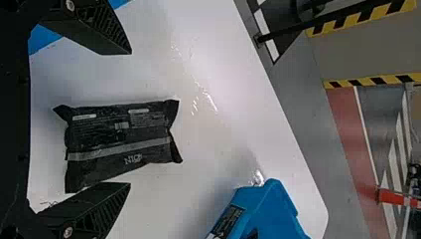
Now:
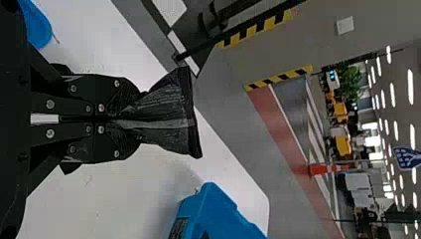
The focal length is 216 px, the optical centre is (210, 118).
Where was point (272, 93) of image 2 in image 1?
[356, 97]
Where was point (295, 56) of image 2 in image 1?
[403, 57]
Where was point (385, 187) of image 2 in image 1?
out of view
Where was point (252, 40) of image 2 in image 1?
[351, 31]
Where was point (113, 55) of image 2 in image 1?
[204, 16]
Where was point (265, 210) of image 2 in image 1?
[322, 225]
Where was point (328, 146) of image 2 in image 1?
[411, 175]
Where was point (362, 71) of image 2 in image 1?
out of view
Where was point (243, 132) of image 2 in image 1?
[310, 133]
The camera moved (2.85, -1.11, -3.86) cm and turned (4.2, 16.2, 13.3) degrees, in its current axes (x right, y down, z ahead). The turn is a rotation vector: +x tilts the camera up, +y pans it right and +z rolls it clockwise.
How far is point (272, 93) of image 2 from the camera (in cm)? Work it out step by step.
Same point in image 1: (356, 97)
Lens distortion: small
With the camera's turn undone = (356, 97) rotated by (-4.2, -16.2, -13.3) degrees = (274, 92)
Shift in x = 274 - 272 = 2 px, too small to triangulate
Depth by eye ≈ 361.4 cm
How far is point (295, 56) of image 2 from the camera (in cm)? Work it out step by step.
Same point in image 1: (403, 57)
Lens distortion: small
With the camera's turn undone = (403, 57) rotated by (-4.2, -16.2, -13.3) degrees = (298, 54)
Shift in x = 298 - 295 = 3 px, too small to triangulate
Depth by eye ≈ 220.4 cm
